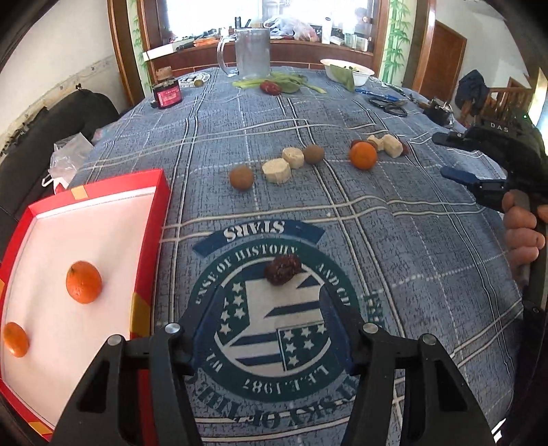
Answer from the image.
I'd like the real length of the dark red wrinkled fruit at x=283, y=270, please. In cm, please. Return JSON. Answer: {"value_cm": 2.8}
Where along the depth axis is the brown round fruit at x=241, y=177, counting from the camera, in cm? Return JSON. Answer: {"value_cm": 18.6}
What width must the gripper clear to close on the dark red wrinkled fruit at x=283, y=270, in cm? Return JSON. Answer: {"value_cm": 1.9}
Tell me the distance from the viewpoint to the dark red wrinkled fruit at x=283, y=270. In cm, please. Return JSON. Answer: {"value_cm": 14.4}
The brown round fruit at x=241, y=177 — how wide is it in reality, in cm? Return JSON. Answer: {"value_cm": 2.3}
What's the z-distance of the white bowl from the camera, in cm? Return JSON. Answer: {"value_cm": 40.2}
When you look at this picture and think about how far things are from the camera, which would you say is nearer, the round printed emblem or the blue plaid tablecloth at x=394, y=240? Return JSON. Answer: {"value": "round printed emblem"}
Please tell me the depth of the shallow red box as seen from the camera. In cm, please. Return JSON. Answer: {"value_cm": 15.6}
